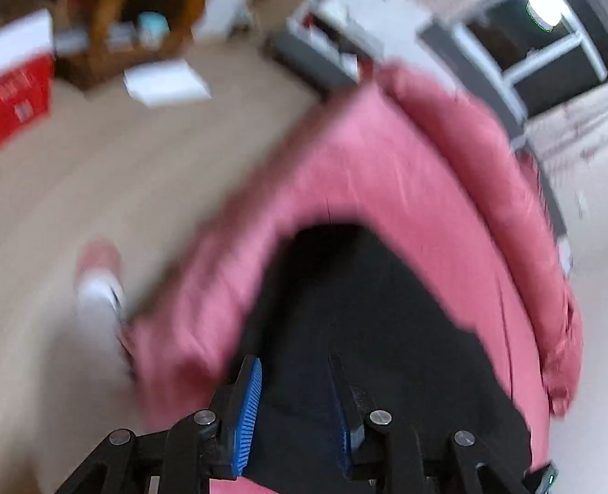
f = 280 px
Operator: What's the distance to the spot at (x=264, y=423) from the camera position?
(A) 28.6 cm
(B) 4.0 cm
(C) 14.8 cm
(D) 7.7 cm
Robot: C
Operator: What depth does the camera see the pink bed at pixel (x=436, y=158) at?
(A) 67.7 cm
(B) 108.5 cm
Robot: A
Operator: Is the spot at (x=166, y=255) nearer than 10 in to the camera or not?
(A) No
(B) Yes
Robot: A
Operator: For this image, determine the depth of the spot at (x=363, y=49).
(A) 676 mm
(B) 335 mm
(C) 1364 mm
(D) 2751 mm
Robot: C
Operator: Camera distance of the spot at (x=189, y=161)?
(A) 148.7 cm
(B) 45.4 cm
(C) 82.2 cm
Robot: C
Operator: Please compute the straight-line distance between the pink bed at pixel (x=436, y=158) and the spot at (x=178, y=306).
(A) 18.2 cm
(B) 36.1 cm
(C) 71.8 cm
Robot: C
